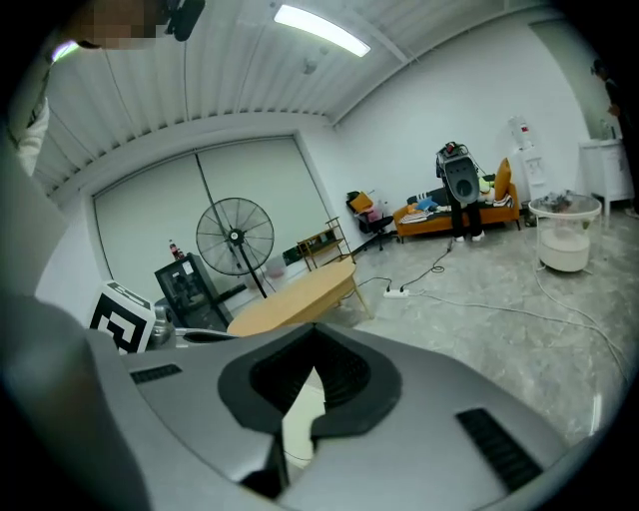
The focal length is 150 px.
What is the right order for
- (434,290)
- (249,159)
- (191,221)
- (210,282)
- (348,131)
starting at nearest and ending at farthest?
(434,290), (210,282), (191,221), (249,159), (348,131)

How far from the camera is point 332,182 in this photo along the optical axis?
8.397ft

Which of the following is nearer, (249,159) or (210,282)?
(210,282)

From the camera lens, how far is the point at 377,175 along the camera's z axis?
257.2 cm

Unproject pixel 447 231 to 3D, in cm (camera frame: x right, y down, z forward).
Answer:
(196.1, -31.7, 184.7)

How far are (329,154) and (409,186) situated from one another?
61.78 inches

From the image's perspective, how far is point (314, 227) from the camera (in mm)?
2515

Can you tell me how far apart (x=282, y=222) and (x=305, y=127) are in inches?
73.65

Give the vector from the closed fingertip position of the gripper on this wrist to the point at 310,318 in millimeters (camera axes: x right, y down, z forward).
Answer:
(-37, 330, 715)

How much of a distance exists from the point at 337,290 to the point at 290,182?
2075mm

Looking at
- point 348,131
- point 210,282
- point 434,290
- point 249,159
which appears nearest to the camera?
point 434,290

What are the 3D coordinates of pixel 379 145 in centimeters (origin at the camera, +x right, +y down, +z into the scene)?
(111.5, -191.8, 225.8)

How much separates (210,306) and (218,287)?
2.255ft

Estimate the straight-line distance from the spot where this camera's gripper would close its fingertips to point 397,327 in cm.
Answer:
104.2

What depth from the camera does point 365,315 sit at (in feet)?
3.70

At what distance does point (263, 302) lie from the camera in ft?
3.54

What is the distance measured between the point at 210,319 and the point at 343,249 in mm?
2121

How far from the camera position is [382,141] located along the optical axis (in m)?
2.19

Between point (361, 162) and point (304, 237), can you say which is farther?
point (361, 162)

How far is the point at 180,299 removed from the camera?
0.98m

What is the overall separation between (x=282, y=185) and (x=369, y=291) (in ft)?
6.58

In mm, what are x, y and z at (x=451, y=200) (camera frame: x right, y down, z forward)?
(1496, -581, 1303)

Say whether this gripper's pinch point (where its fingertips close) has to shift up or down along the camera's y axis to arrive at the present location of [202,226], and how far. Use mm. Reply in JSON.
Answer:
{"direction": "up", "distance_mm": 301}

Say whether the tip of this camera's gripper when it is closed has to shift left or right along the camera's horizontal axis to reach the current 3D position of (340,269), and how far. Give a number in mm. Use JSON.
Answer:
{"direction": "right", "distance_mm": 177}

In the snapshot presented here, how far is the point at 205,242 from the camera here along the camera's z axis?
1238mm

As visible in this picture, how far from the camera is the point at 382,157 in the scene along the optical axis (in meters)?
2.33
